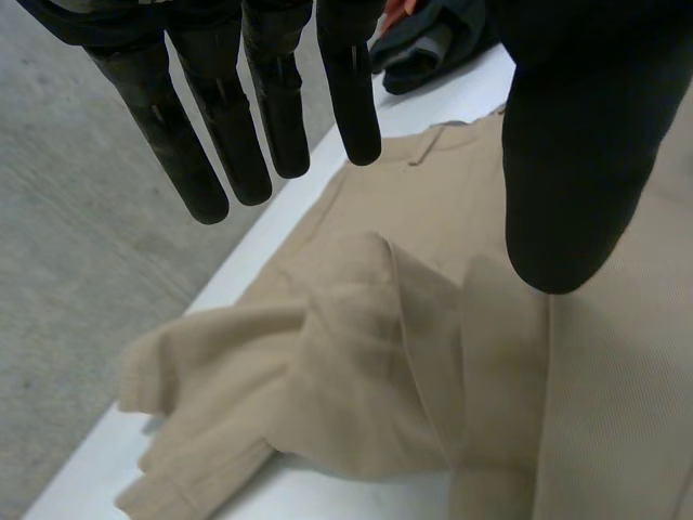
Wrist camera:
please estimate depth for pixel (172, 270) Maybe 66 cm.
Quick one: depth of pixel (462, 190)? About 34 cm.
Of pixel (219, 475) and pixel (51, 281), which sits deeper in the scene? That's pixel (51, 281).
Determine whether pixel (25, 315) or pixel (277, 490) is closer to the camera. Should be pixel (277, 490).
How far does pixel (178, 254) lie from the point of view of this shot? Depth: 67 cm.
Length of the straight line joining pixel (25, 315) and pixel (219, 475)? They're about 43 cm apart.
